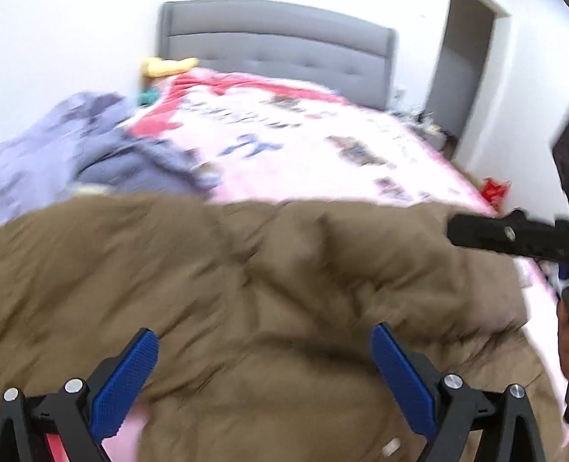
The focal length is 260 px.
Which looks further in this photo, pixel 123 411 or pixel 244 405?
pixel 244 405

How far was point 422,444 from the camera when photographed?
0.471ft

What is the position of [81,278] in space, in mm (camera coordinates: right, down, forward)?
(-136, 28, 138)

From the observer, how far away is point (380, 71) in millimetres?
1493

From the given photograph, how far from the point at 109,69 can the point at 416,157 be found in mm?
1231

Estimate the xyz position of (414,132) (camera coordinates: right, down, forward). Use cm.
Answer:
(89.7, -70.1, 158.5)

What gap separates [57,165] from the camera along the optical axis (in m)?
0.212

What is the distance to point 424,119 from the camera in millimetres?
1587

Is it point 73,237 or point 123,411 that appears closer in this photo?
point 123,411

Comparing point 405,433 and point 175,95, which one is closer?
point 405,433

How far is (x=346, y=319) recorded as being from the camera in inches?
9.11

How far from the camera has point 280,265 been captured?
0.272m

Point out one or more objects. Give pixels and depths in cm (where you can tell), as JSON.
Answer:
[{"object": "floor", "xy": [451, 145]}, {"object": "grey headboard", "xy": [270, 35], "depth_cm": 130.4}, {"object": "pink patterned bedspread", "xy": [313, 142], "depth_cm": 77.2}, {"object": "doorway", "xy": [462, 56]}, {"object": "large brown padded coat", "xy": [227, 270], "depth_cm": 25.3}]

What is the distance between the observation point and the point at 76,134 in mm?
259

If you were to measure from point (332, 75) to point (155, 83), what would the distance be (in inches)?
41.46

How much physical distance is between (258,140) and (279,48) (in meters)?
1.086

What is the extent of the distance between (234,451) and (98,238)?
185 millimetres

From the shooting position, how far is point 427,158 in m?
0.919
